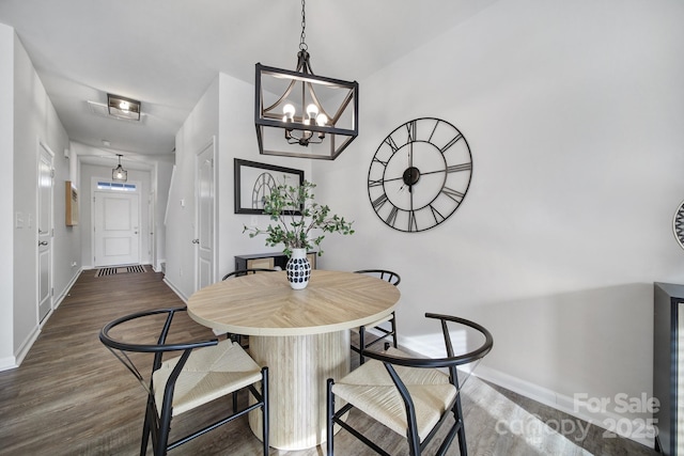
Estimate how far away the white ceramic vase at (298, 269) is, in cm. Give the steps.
Endpoints: (298, 248), (298, 290)
Physical span ≈ 24.1 cm
Span in pixels = 290 - 248 = 42 px
Focal length ≈ 260 px
Depth = focal length * physical span / span in pixels = 260 * 24.1 / 42 = 149.2 cm
